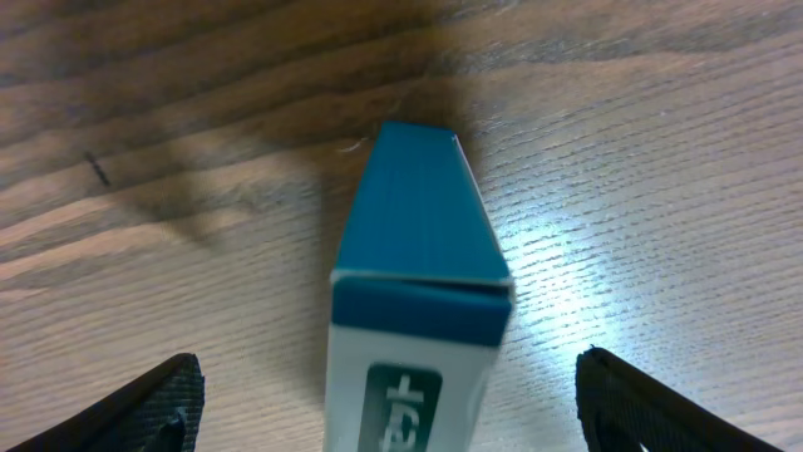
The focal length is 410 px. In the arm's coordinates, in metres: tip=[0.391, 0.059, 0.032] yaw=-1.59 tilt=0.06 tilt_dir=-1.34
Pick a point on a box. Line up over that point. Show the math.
Box: pixel (422, 284)
Going straight down, the gripper lands at: (394, 270)
Offset right in the image ≈ 0.001 m
Offset up in the image ≈ 0.047 m, ignoring height (the point only appears below the landing spot because of the viewpoint)
Image right, in the arm's axes = (cos(yaw), sin(yaw)) = (cos(-1.59), sin(-1.59)) = (-0.019, -1.000)
Image up, in the arm's axes = (-sin(yaw), cos(yaw)) = (1.000, -0.019)
Move = offset right × image right + offset up × image up = 0.001 × (-0.019, -1.000) + 0.047 × (1.000, -0.019) = (0.047, -0.002) m
Target = tip + move = (0.391, 0.059) + (0.047, -0.002) = (0.438, 0.057) m
Distance to move = √(0.047² + (-0.002)²) = 0.047 m
Lined up before moving (within 0.02 m)? 0.047 ≥ 0.02, so no
